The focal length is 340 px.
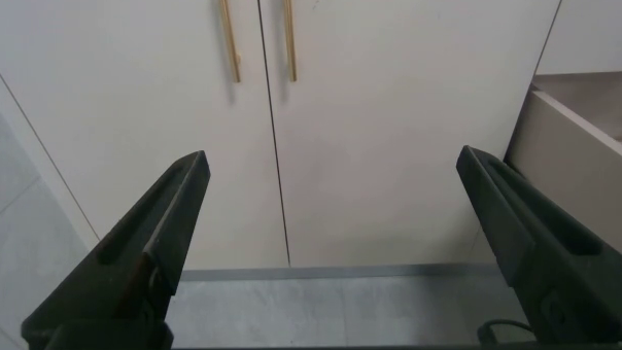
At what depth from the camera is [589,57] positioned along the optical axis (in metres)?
0.48

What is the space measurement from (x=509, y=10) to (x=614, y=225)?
302 millimetres

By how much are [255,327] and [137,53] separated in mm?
606

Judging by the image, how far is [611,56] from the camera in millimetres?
481

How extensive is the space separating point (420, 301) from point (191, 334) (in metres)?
0.53

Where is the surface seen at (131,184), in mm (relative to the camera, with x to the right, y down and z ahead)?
(-326, 17, 608)

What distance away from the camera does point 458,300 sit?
0.78 m

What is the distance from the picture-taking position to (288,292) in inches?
31.92

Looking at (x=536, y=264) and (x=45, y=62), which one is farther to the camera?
(x=45, y=62)

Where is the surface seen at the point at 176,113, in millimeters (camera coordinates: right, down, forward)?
(-211, -97, 526)

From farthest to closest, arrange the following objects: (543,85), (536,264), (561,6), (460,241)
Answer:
(460,241) > (543,85) > (561,6) > (536,264)

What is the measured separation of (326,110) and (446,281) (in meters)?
0.55

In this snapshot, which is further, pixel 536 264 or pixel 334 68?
pixel 334 68

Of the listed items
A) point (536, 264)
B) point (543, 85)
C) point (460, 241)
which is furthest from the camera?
point (460, 241)

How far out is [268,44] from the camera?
466mm

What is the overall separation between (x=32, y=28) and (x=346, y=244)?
0.63 metres

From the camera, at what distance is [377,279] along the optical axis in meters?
0.83

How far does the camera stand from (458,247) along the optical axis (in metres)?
0.72

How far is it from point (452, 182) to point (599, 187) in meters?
0.23

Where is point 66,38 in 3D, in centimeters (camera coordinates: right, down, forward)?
(-33.7, -18.8, 45.6)

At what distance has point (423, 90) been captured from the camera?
509 mm

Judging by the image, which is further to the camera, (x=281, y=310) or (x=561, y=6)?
(x=281, y=310)

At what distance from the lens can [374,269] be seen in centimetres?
81.4
